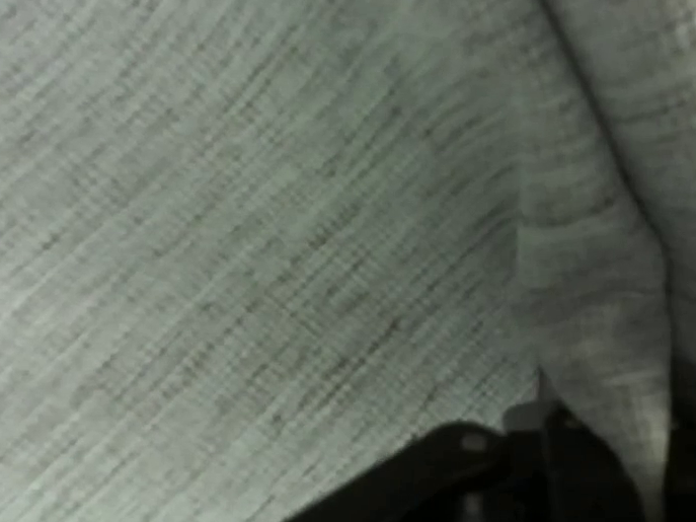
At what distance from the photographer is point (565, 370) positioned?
0.13 m

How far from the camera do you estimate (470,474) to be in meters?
0.11

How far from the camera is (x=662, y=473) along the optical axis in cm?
10.7

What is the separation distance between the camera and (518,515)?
11.8 centimetres

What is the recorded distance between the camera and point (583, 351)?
128 millimetres

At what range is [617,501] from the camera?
9.3cm
